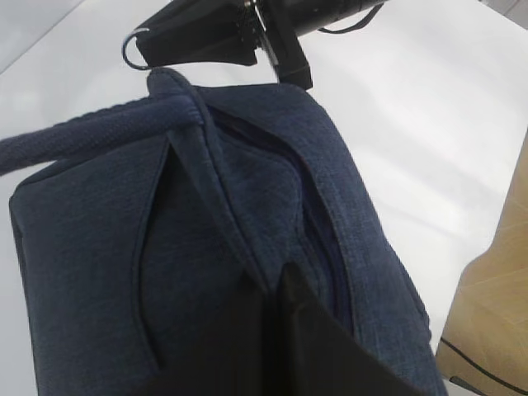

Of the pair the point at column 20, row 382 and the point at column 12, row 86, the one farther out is the point at column 12, row 86.
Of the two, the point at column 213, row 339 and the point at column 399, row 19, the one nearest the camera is the point at column 213, row 339.
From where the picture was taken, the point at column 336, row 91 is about 0.565 meters away.
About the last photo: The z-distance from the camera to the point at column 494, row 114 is 0.608 meters.
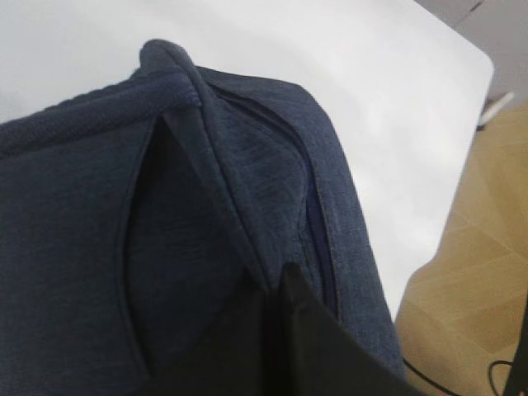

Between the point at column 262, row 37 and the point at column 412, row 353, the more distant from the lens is the point at column 412, row 353.
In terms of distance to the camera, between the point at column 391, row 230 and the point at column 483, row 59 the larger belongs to the point at column 483, row 59.
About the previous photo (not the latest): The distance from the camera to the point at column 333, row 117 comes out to 0.546 meters.
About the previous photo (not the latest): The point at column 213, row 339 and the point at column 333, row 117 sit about 0.494 meters from each other.
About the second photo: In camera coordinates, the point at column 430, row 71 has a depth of 0.655 meters.
